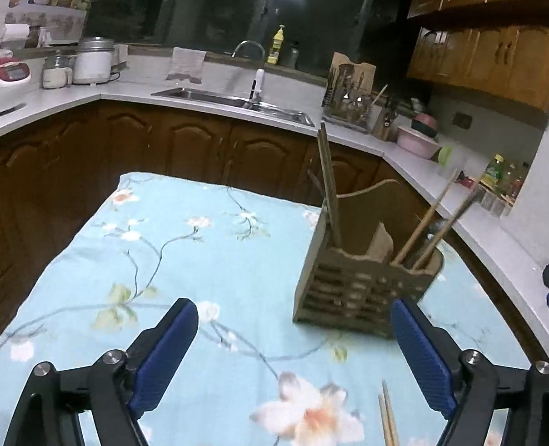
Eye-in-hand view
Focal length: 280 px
**depth of the spot at (411, 108)
(1) 60.6 cm
(2) 167.9 cm
(3) 100.8 cm**
2

**So how far away from us is the spot at (495, 361) in this picture?
(1) 106.4 cm
(2) 30.7 cm
(3) 70.3 cm
(4) 46.4 cm**
2

**In this picture, how far from the camera is the spot at (458, 86)?
(1) 210.5 cm
(2) 53.7 cm
(3) 106.3 cm
(4) 416.9 cm**
3

**Quick one: depth of the spot at (328, 398)?
(1) 9.2 cm
(2) 15.0 cm
(3) 24.4 cm**
3

**I'd like the distance from the camera to the spot at (164, 243).
(1) 80.0 cm
(2) 39.5 cm
(3) 162.1 cm
(4) 19.5 cm**
2

**Identify whichever of the spot at (276, 165) and the spot at (382, 197) lies farther from the camera.
(1) the spot at (382, 197)
(2) the spot at (276, 165)**
2

**How far do you reckon the spot at (495, 361) is from the spot at (328, 398)?
(1) 31.0 cm
(2) 52.1 cm**
1

